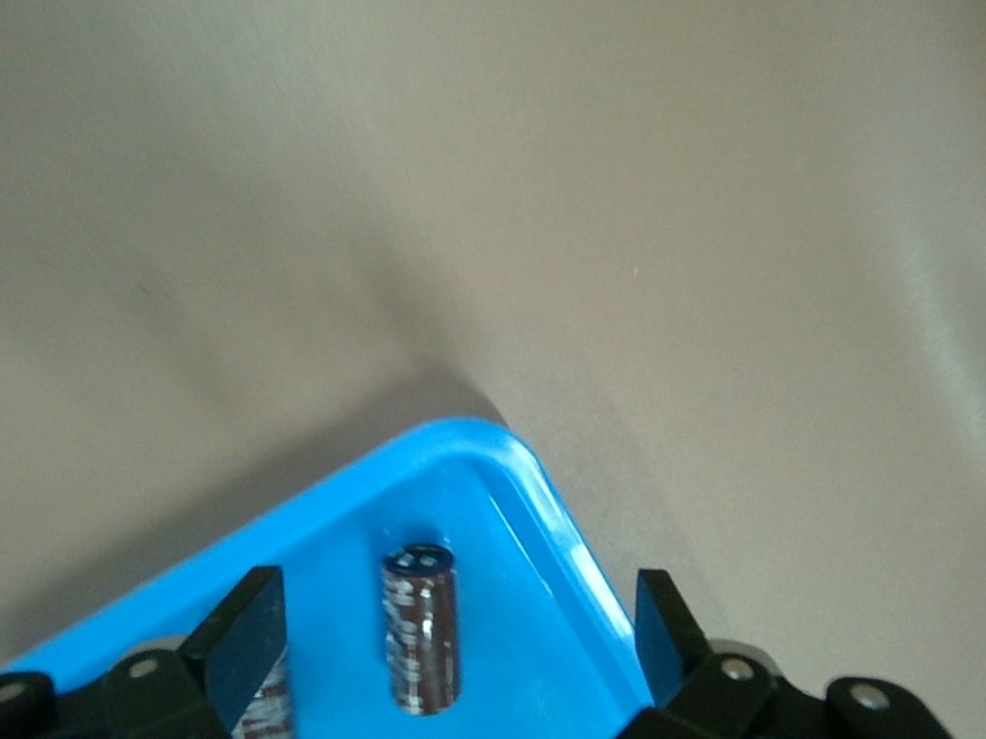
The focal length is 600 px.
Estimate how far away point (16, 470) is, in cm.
22.5
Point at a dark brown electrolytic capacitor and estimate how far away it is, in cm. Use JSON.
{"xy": [419, 581], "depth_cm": 24.1}
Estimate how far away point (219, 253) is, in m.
0.22
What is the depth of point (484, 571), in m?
0.26
